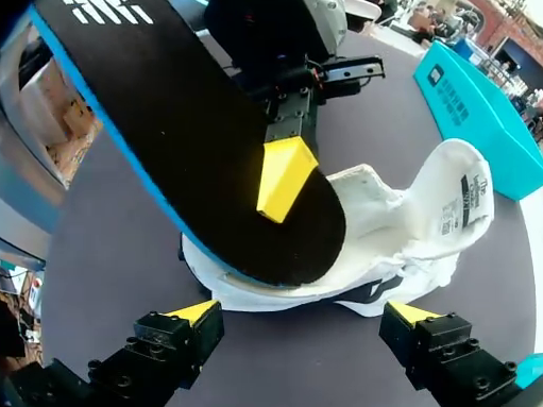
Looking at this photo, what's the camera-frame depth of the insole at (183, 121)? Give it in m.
0.075 m, roughly.
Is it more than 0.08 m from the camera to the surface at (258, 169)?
Yep
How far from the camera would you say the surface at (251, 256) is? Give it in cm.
Looks like 9.4 cm.
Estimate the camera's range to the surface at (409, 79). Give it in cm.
Approximately 45.5 cm.
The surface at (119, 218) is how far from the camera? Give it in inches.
Close to 9.0 in.
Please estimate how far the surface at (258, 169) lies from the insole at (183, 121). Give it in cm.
Around 4.3 cm.
